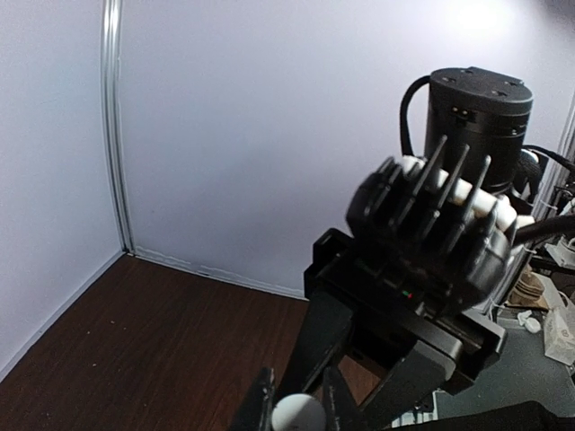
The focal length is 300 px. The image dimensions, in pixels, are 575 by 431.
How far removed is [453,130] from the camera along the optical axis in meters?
0.13

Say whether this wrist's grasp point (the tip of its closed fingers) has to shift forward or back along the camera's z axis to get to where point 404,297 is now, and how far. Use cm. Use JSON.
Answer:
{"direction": "forward", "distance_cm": 2.4}

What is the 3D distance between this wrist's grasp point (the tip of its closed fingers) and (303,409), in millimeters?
23

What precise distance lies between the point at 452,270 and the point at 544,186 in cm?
67.6

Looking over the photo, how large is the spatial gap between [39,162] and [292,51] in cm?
54.6

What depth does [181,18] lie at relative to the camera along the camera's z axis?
499mm

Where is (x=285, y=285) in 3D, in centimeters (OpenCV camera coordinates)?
(-2.5, 14.8, 72.5)

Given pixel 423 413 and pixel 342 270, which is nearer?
pixel 342 270

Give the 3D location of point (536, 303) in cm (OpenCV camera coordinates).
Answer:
(70.4, 22.8, 67.0)

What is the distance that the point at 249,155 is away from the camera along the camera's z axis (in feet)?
2.00

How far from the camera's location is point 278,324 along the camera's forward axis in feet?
1.99

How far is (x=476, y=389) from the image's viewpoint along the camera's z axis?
0.47m

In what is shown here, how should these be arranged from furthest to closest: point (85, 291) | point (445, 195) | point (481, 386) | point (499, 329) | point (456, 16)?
1. point (85, 291)
2. point (481, 386)
3. point (456, 16)
4. point (499, 329)
5. point (445, 195)

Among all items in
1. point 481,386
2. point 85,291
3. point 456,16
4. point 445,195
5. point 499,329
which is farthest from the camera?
point 85,291

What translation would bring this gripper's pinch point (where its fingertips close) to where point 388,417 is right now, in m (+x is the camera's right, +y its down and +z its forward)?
(0.034, 0.020, 0.002)

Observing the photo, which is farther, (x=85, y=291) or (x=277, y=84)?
(x=85, y=291)

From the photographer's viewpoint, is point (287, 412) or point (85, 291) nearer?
point (287, 412)

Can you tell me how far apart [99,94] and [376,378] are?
0.86 metres

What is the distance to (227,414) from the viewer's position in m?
0.42

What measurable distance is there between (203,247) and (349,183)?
1.293 ft

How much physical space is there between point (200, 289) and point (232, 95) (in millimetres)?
433

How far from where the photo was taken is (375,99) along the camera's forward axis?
1.673ft

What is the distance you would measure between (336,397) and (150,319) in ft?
1.98

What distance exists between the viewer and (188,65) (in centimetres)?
54.5

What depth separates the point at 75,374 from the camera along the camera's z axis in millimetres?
408

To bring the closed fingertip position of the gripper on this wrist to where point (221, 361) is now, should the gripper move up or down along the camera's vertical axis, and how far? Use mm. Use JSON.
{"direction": "down", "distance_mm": 198}

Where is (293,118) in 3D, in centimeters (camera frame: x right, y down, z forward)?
(-0.4, -20.5, 55.7)
